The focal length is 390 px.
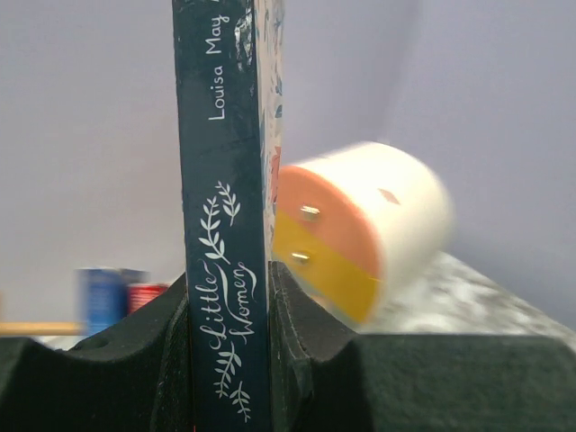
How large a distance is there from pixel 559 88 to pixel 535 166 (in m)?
0.123

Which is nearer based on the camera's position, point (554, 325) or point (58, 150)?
point (58, 150)

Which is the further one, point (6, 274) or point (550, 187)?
point (550, 187)

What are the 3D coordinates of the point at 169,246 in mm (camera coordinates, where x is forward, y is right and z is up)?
(609, -189, -48)

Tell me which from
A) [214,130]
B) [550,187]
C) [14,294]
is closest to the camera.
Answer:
[214,130]

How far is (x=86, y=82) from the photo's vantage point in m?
0.409

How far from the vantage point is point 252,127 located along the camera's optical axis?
0.325 feet

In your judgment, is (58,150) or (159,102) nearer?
(58,150)

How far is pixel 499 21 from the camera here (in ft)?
2.121

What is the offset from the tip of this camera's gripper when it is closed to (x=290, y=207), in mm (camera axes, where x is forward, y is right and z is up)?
(386, 21, 32)

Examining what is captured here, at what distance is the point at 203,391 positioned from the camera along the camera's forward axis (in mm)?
102

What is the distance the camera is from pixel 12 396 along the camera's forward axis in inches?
1.19

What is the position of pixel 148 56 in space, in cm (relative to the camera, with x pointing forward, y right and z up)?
(43.9, -16.2, 18.5)

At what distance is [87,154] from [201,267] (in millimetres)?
419

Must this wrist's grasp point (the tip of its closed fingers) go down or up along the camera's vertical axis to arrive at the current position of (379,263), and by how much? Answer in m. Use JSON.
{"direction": "down", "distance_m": 0.034}

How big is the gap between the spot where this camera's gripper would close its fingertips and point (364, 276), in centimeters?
35.3

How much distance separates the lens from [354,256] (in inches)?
18.84

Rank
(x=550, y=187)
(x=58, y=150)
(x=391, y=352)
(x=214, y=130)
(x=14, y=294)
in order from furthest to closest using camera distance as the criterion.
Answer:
(x=550, y=187)
(x=14, y=294)
(x=58, y=150)
(x=214, y=130)
(x=391, y=352)

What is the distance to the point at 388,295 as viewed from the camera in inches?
19.13

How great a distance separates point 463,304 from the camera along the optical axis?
0.692 metres

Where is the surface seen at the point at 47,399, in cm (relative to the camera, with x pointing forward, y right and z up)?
(3.6, -2.3, -1.8)

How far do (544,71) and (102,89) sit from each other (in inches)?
25.01

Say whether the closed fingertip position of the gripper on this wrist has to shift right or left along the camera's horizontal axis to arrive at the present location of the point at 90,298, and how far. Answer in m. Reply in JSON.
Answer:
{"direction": "left", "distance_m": 0.132}

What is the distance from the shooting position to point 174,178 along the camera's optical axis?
0.549 metres

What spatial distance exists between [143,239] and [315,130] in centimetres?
35.0

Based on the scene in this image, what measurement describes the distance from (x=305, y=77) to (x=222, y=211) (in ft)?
1.862

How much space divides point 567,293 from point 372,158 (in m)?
0.449
